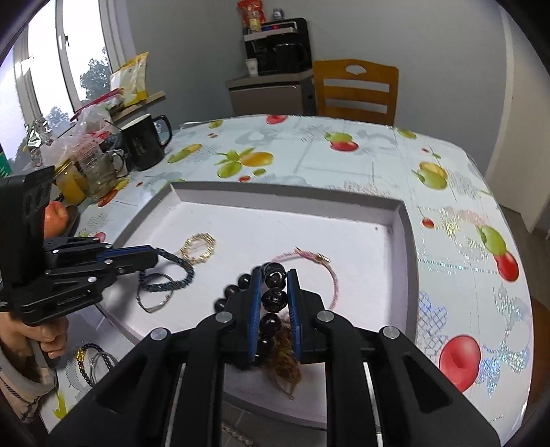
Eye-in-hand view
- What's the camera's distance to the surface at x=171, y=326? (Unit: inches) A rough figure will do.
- Approximately 6 in.
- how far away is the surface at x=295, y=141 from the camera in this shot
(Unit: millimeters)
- 378 mm.
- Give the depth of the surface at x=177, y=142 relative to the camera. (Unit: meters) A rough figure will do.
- Looks like 0.49 m.
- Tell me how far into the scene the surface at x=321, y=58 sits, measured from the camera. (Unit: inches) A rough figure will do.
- Looks like 36 in.
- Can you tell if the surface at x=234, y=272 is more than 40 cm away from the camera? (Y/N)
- N.
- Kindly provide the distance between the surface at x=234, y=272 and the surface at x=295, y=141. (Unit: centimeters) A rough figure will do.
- It comes to 29 cm.
